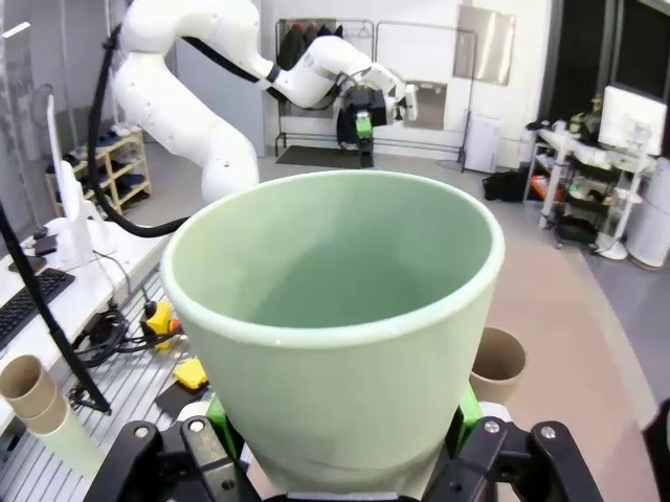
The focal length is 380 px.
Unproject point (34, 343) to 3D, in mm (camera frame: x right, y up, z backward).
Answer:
(-691, -181, -654)

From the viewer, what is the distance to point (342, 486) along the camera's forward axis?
3.51 inches

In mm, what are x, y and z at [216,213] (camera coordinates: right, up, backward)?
(-35, 15, -106)

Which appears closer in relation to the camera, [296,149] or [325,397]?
[325,397]

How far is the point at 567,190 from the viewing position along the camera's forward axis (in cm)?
240.2

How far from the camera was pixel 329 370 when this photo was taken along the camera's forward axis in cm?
6.0

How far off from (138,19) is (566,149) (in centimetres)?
288.4

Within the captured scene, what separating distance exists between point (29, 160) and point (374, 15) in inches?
133.12

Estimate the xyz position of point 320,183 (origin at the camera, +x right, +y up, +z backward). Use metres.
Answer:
(-0.005, 0.026, -0.121)

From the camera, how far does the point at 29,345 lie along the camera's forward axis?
2.125 ft

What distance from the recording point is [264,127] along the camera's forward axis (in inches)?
150.15

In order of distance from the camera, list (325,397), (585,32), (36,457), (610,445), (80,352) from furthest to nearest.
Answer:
1. (585,32)
2. (80,352)
3. (36,457)
4. (610,445)
5. (325,397)

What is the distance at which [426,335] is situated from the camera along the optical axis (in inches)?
2.42

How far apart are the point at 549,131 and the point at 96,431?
3.486m

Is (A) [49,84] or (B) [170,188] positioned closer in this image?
(A) [49,84]

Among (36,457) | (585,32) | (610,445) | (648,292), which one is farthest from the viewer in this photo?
(585,32)

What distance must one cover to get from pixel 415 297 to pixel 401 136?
4114 millimetres

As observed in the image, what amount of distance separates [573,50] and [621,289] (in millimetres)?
2736

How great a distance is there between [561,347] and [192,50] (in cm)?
418.8

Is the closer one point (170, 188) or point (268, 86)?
point (268, 86)

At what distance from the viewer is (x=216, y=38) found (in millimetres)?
606

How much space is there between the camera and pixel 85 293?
2.645 feet

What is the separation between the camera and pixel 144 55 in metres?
0.526
